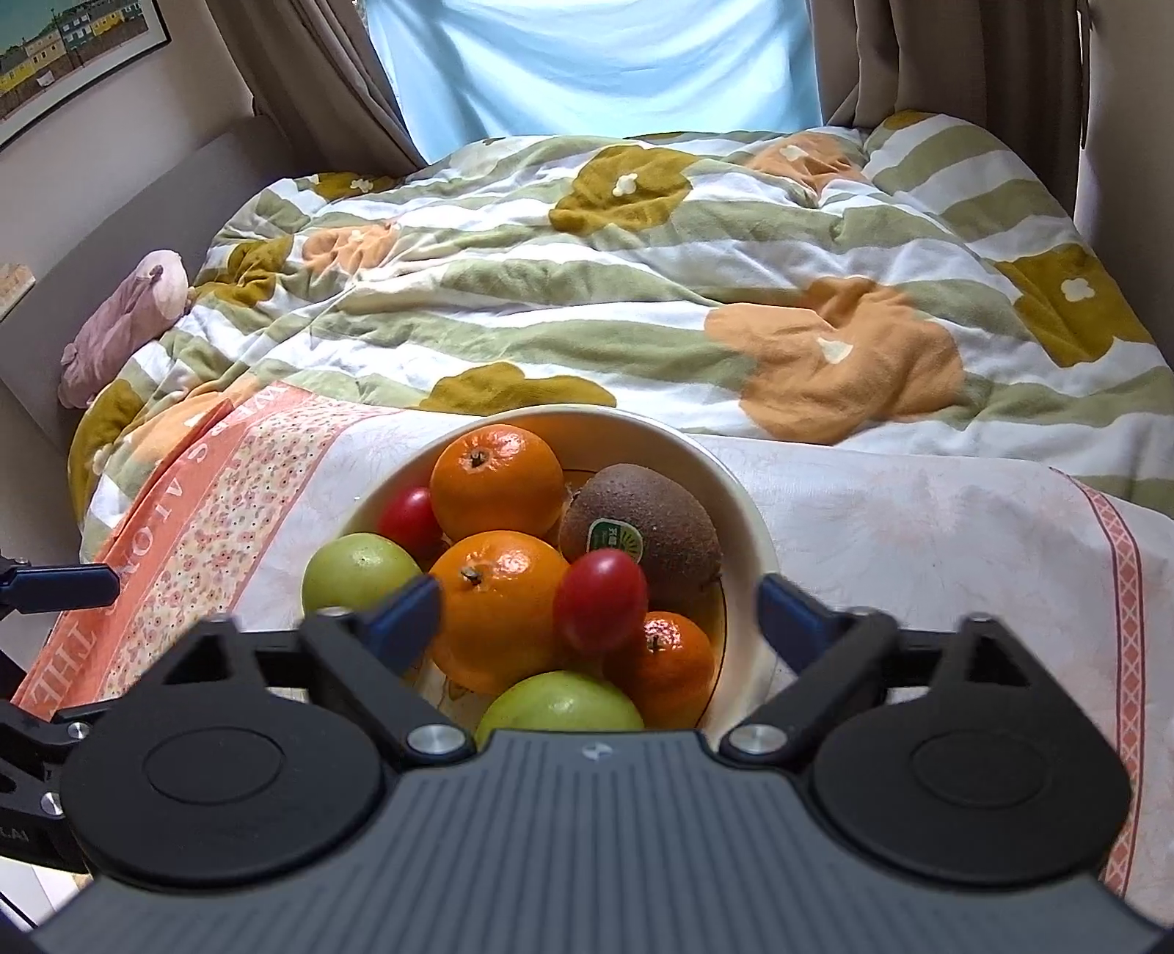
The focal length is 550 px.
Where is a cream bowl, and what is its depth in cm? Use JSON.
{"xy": [742, 492], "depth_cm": 19.9}
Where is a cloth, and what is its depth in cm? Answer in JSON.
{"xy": [918, 529], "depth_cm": 20.4}
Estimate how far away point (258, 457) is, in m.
0.350
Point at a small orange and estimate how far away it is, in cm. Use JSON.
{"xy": [665, 665], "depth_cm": 16.3}
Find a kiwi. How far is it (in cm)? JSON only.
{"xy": [646, 533], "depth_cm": 18.6}
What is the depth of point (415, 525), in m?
0.238
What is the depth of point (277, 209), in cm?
110.1
